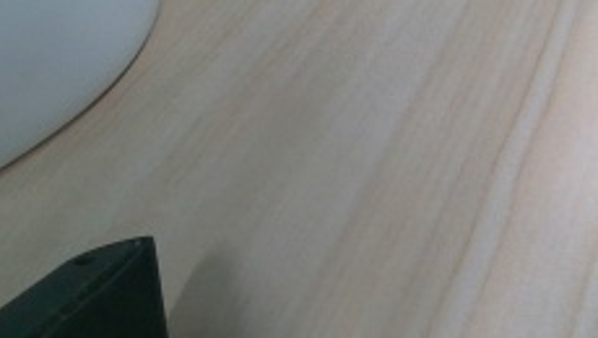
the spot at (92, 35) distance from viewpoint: 12.0 cm
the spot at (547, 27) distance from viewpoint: 13.0 cm
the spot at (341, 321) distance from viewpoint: 9.8 cm
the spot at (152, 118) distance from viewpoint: 12.8 cm
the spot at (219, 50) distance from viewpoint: 13.7 cm
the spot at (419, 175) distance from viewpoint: 11.2 cm
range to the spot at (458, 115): 11.9 cm
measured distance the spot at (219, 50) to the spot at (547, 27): 7.7 cm
